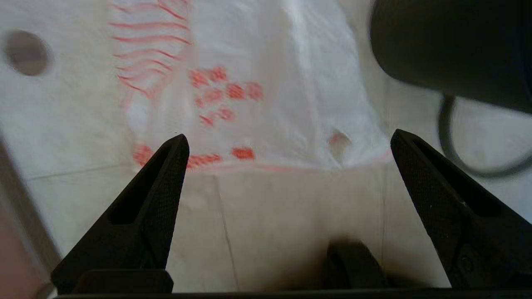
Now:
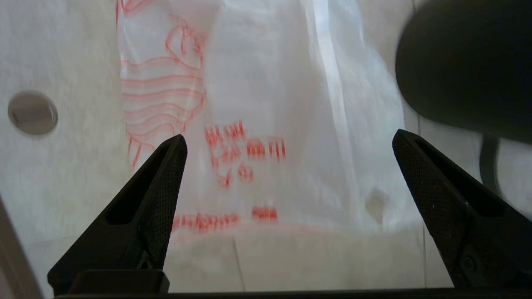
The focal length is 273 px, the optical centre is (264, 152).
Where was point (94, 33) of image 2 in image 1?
out of view
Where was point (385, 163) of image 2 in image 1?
[344, 107]
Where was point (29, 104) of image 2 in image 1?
[22, 44]
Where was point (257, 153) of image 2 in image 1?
[236, 96]
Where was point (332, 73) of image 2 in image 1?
[298, 21]
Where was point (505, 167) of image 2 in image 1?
[459, 125]
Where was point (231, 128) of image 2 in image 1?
[213, 73]
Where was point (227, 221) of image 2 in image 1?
[209, 161]
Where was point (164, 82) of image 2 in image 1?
[152, 27]
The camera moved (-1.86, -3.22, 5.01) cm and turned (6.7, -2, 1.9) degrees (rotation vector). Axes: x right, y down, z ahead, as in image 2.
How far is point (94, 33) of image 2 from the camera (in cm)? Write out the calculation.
In image 1: out of view, so can't triangulate
Depth ≈ 38.3 cm
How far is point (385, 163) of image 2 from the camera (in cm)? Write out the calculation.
In image 1: (344, 107)
Lens distortion: small
With the camera's turn undone = (344, 107) rotated by (-6.7, 2, -1.9) degrees = (352, 136)
Shift in x = 352 - 385 = -33 px
Pixels from centre = 352 - 264 = 88 px
Depth = (focal length × move right - pixels from centre × move ahead) / shift = (273 × (-1.86) - 88 × 5.01) / (-33) = (-507.78 - 440.88) / (-33) = -948.66 / (-33) = 28.7 cm
